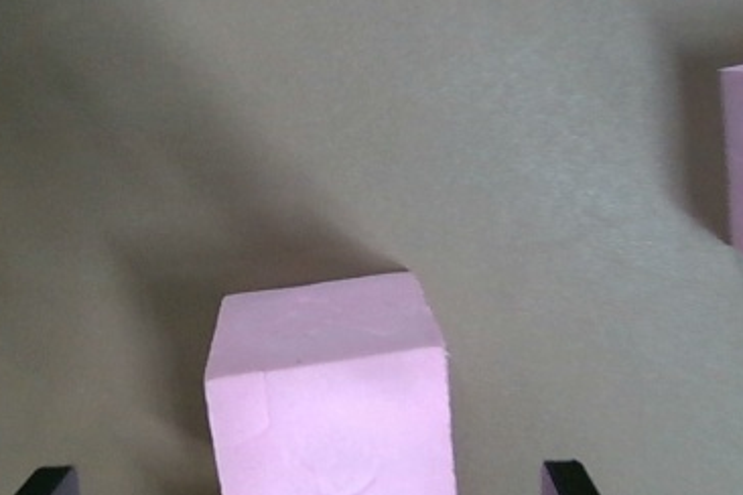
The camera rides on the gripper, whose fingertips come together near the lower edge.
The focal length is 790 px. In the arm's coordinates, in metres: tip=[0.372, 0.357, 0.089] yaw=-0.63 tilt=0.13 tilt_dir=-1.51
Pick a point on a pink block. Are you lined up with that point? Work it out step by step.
Pink block: pixel (329, 372)
Where the gripper would land: (307, 390)
Offset right in the picture ≈ 0.006 m
Offset up in the picture ≈ 0.005 m
Picture right, in the arm's axes = (cos(yaw), sin(yaw)) = (cos(-0.63), sin(-0.63)) = (0.808, -0.589)
Picture up, in the arm's axes = (-sin(yaw), cos(yaw)) = (0.589, 0.808)
Move = offset right × picture right + offset up × picture up = 0.006 × (0.808, -0.589) + 0.005 × (0.589, 0.808) = (0.008, 0.001) m
Goal = tip + move = (0.372, 0.357) + (0.008, 0.001) = (0.380, 0.358) m
Length of the move = √(0.008² + 0.001²) = 0.008 m
Lined up (within 0.02 m)? 0.008 < 0.02, so yes
